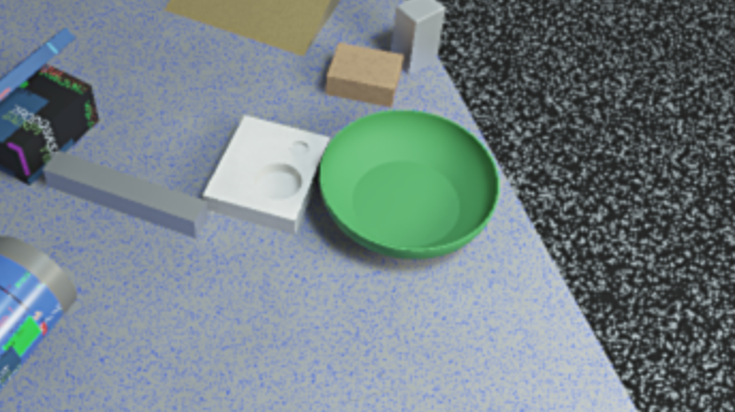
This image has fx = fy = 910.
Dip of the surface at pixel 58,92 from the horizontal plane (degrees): 0 deg
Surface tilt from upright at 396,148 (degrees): 56 deg
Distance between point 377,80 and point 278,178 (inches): 4.9 inches
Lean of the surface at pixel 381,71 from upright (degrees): 90 deg
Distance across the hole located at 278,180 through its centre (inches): 1.4 inches
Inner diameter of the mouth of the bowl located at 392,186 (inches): 5.3 inches
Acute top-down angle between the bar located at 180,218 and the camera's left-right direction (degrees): 20 deg
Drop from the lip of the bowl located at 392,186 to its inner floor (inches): 1.3 inches
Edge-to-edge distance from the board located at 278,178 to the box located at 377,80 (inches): 2.4 inches
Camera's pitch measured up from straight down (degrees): 37 deg
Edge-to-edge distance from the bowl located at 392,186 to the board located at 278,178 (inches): 0.3 inches
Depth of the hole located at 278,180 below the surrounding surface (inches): 0.4 inches
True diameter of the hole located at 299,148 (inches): 0.6 inches
